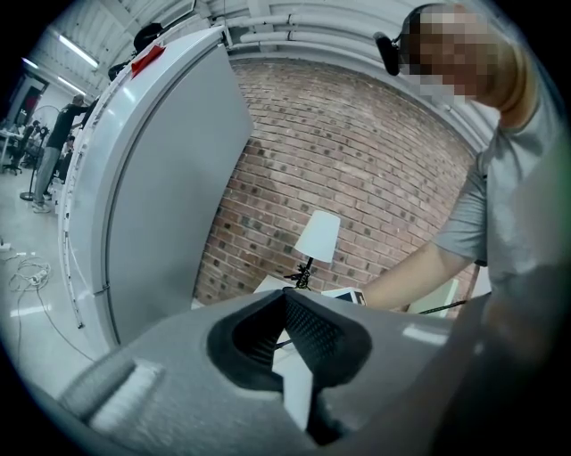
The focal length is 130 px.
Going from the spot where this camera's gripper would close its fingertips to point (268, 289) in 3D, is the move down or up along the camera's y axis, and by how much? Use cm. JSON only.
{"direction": "down", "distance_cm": 22.4}

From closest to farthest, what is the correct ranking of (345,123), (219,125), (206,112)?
(206,112) < (219,125) < (345,123)

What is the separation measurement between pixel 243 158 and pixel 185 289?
82.2 cm

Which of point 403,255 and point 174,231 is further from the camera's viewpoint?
point 403,255

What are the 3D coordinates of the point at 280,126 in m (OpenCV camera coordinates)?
(-0.032, -0.626, 0.734)

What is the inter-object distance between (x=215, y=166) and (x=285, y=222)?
0.435m

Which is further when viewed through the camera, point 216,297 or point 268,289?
point 216,297

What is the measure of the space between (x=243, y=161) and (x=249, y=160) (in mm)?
40

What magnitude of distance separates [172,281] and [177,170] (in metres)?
0.484

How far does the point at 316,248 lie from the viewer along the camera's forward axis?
0.484 meters

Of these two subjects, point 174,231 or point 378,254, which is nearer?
point 174,231

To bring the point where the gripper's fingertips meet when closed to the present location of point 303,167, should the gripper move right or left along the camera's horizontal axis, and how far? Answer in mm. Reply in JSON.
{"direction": "right", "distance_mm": 92}

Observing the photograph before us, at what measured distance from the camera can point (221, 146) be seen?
1.652 ft

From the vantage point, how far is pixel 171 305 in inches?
19.62

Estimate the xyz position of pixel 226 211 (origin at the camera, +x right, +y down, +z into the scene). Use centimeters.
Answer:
(-34.6, -8.5, 74.3)

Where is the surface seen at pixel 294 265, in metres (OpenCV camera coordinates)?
(0.049, 0.213, 0.700)

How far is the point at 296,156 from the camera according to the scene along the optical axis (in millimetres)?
717

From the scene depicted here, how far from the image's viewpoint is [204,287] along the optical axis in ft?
2.446

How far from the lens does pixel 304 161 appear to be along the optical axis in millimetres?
711

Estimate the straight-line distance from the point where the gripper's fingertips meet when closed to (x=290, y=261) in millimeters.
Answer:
608

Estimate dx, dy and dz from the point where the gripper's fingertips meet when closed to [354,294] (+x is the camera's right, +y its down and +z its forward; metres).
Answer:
(0.114, 0.068, 0.099)

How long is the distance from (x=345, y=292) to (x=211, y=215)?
2.211 feet

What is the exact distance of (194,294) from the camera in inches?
29.63

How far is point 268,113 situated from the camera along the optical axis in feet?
2.450

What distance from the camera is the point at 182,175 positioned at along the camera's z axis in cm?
38.0

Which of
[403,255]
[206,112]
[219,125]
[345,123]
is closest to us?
[206,112]

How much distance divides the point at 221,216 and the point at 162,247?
0.386 m
